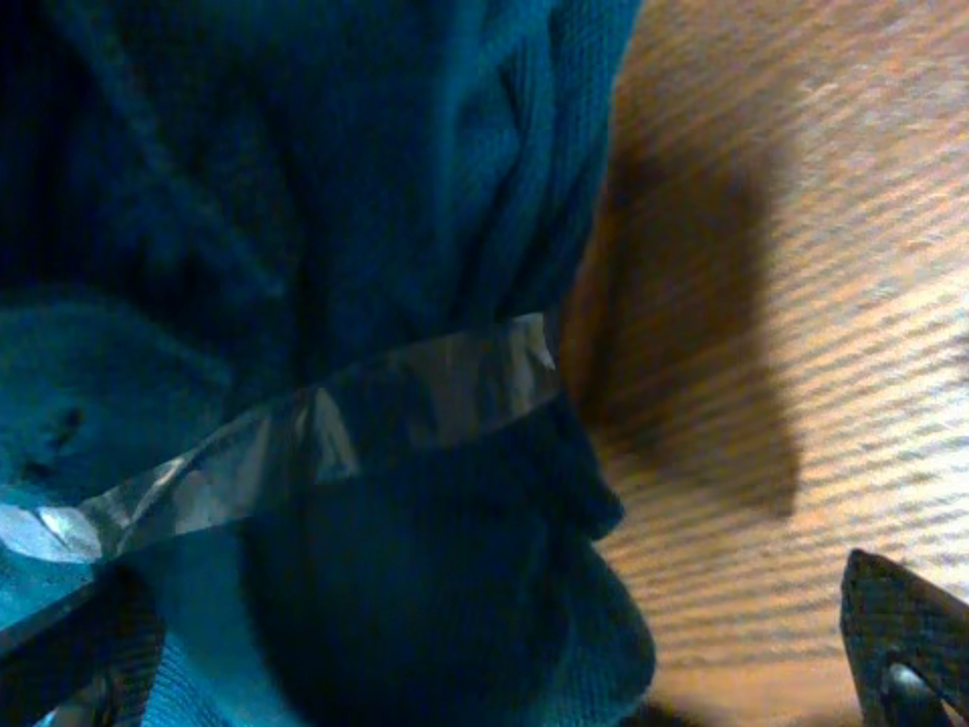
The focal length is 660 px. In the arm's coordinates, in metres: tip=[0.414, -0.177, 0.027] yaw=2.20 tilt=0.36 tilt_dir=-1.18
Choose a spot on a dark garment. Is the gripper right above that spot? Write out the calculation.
Dark garment: pixel (279, 213)
Spot straight below the gripper: (471, 601)
Error right in the picture ≈ -0.024 m
Error up in the picture ≈ 0.055 m
Picture right, in the arm's axes = (cos(yaw), sin(yaw)) = (cos(2.20), sin(2.20)) = (-0.589, 0.808)
Picture up, in the arm's axes = (-sin(yaw), cos(yaw)) = (-0.808, -0.589)
Move = error right × picture right + error up × picture up = -0.024 × (-0.589, 0.808) + 0.055 × (-0.808, -0.589) = (-0.030, -0.052) m
New position = tip + move = (0.414, -0.177) + (-0.030, -0.052) = (0.384, -0.229) m
Length of the move = √((-0.030)² + (-0.052)²) = 0.060 m
Lined up (within 0.02 m)? 0.060 ≥ 0.02, so no
